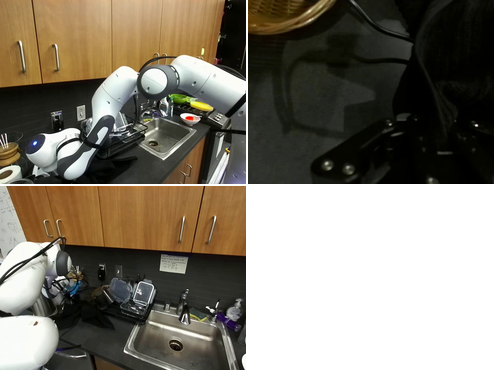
Prompt: For my depth test, please say which of the point at 274,144 and the wicker basket located at 306,19 is the farther object.
a. the wicker basket located at 306,19 b. the point at 274,144
Response: b. the point at 274,144

Prompt: Where along the depth axis is the point at 355,172, counting from the camera?
a. 185 mm b. 87 mm
Response: b. 87 mm

Prompt: From the camera's viewpoint, is the point at 266,18 closer in than the point at 300,25?
a. Yes b. No
Response: b. No

Prompt: Checking: how far is the point at 403,36 from my camera right now?
a. 419 mm b. 196 mm
Response: b. 196 mm

